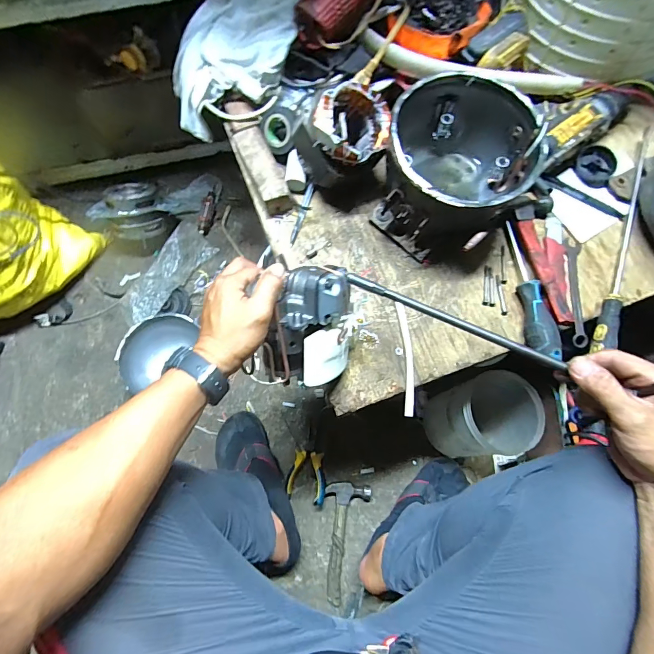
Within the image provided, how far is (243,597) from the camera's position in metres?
0.396

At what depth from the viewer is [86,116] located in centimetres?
74.1

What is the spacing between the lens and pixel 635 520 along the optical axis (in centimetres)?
33.2

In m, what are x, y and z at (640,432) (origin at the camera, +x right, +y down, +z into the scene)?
(0.251, 0.084, 0.304)

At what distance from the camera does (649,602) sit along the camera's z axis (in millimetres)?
306

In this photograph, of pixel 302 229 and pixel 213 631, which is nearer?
pixel 213 631

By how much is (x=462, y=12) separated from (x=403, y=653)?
827 mm

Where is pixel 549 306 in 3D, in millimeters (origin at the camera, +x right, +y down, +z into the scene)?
(286, -27, 488)

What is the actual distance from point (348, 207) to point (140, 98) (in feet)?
1.736

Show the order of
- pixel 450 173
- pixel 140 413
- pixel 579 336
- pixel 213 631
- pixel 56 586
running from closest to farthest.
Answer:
pixel 56 586 < pixel 140 413 < pixel 213 631 < pixel 579 336 < pixel 450 173

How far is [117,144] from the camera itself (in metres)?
0.823

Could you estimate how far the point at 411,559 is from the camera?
0.562 metres

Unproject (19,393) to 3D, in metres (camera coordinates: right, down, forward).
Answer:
(-0.646, 0.140, 0.795)

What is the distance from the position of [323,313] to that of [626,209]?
477 millimetres

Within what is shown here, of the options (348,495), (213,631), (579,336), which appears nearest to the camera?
(213,631)

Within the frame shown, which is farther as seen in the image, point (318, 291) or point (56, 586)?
point (318, 291)

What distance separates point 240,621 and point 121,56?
88.4 cm

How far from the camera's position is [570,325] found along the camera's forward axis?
504 millimetres

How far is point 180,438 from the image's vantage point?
341mm

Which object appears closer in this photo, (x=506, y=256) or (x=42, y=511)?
(x=42, y=511)

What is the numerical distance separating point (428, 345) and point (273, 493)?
0.398 meters

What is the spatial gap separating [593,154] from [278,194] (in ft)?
1.542

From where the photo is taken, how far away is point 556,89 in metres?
0.528
